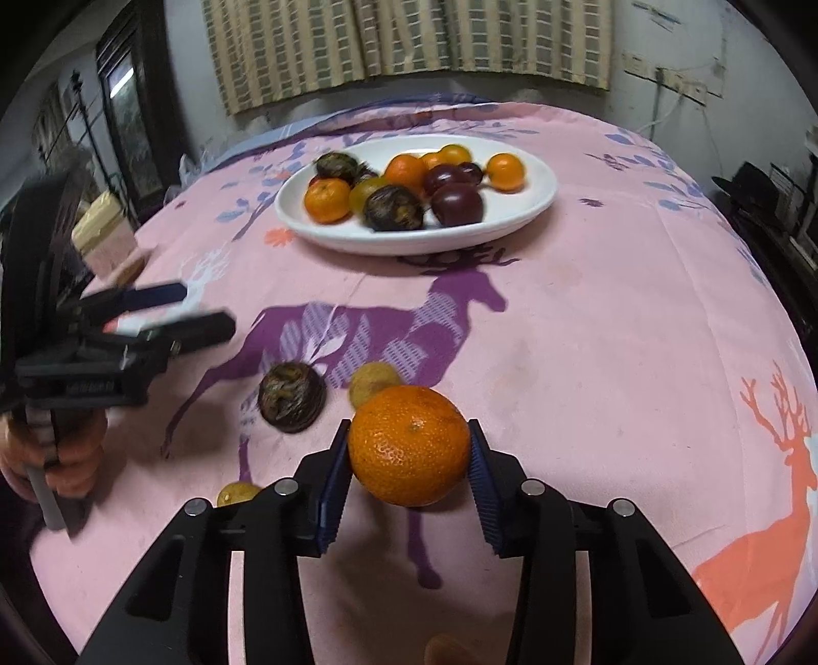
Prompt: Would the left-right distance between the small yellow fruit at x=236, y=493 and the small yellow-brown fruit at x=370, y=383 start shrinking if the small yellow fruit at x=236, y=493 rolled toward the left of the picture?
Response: no

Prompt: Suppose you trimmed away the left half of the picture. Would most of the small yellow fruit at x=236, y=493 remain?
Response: no

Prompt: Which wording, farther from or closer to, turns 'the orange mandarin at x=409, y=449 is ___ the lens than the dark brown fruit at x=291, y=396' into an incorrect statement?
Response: farther from

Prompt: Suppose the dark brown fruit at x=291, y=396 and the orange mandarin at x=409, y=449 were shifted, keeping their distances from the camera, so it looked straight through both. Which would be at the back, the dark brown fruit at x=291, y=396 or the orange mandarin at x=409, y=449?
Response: the dark brown fruit

